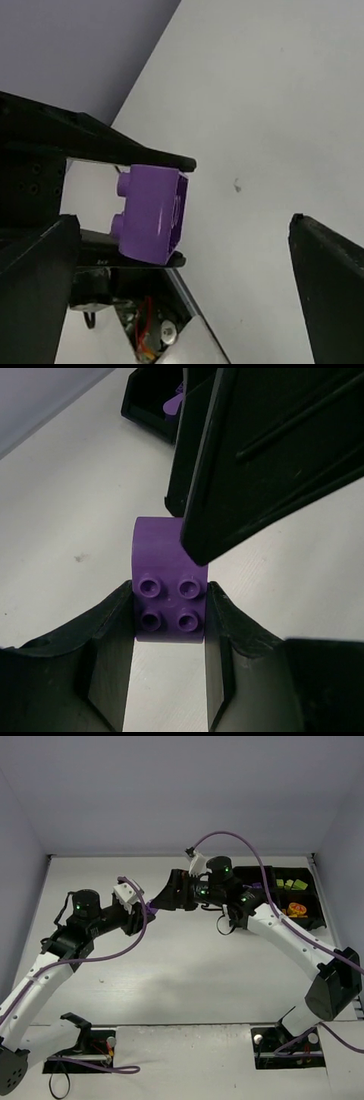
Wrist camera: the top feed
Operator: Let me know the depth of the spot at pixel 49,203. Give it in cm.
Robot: About 21.2 centimetres from the camera.
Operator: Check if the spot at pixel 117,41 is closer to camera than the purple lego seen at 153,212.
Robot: No.
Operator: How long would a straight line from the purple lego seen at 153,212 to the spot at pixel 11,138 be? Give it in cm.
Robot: 6.4 centimetres
